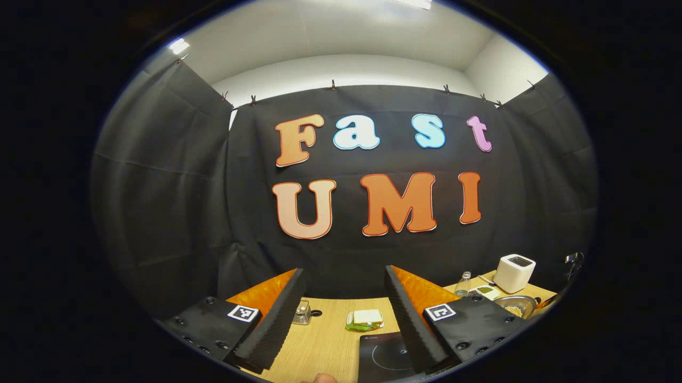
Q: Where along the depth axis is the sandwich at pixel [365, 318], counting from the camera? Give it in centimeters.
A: 44 cm or so.
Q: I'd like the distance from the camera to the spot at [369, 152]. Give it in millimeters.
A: The depth is 821 mm.
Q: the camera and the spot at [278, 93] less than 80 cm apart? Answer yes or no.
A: no
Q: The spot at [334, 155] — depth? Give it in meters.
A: It's roughly 0.84 m from the lens.
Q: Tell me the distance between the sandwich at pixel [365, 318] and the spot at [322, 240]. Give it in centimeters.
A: About 45 cm apart.
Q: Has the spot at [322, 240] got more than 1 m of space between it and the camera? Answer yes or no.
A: no
